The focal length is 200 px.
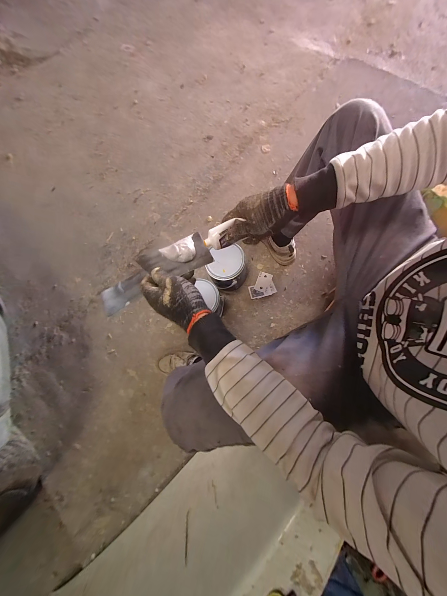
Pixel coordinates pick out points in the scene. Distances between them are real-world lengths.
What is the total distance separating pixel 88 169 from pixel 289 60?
1279mm

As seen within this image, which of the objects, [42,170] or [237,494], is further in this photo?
[42,170]

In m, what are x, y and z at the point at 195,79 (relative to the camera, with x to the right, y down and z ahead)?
(-0.161, -1.252, 1.168)

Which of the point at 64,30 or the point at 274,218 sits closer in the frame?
the point at 274,218

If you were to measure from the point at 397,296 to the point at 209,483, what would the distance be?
1.868 ft

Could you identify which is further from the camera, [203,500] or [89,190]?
[89,190]

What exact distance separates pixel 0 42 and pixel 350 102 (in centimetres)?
193.0

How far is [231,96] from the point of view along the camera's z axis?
111.7 cm

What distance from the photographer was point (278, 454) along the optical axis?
227 mm

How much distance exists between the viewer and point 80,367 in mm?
773

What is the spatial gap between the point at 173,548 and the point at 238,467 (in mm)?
207

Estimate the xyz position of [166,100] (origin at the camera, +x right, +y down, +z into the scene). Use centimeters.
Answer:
(-31.9, -110.5, 114.4)

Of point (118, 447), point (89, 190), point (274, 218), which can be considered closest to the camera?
point (274, 218)

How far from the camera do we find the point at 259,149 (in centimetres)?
101.4

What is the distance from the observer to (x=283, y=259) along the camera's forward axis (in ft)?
2.663

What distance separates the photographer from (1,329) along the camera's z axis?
20.13 inches

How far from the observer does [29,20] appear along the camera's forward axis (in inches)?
45.77

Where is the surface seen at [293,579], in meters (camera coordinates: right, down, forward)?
(0.105, 0.419, 0.304)

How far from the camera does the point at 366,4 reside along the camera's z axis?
1265mm

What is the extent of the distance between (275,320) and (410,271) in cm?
53.2

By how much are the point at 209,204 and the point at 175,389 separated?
86.5 cm

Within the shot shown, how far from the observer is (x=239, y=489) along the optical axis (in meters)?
0.422

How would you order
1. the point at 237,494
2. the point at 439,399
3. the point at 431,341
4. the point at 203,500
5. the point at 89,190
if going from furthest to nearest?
the point at 89,190
the point at 203,500
the point at 237,494
the point at 431,341
the point at 439,399
